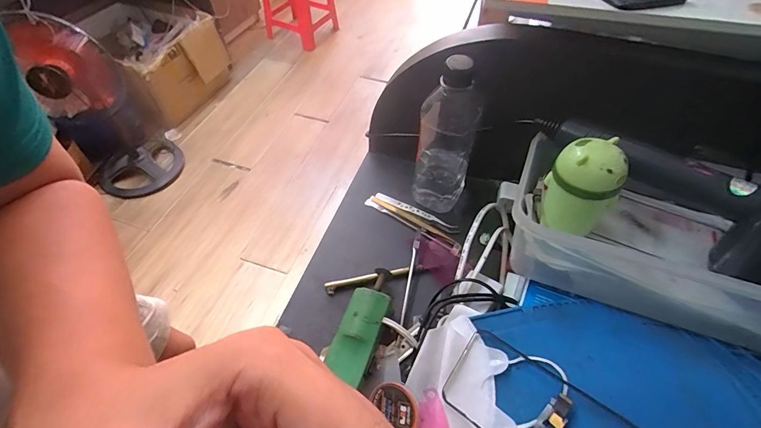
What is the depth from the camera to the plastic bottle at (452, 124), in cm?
43.7
